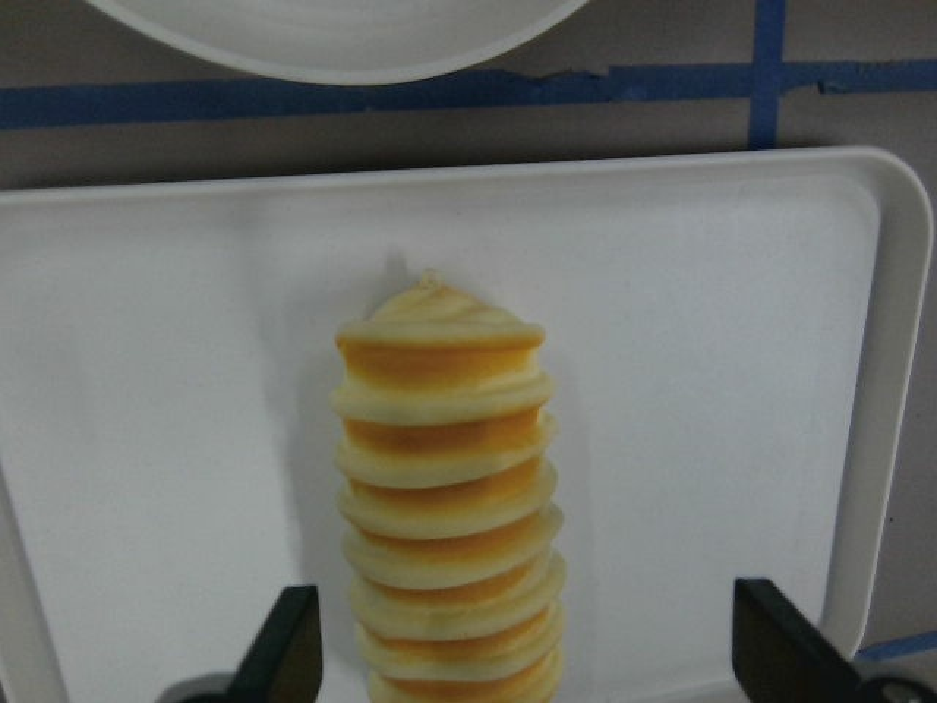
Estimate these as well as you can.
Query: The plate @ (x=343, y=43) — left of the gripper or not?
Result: yes
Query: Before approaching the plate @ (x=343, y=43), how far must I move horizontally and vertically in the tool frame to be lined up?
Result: 4.4 centimeters left; 13.3 centimeters up
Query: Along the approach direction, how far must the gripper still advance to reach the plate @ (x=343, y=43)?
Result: 2.5 centimeters
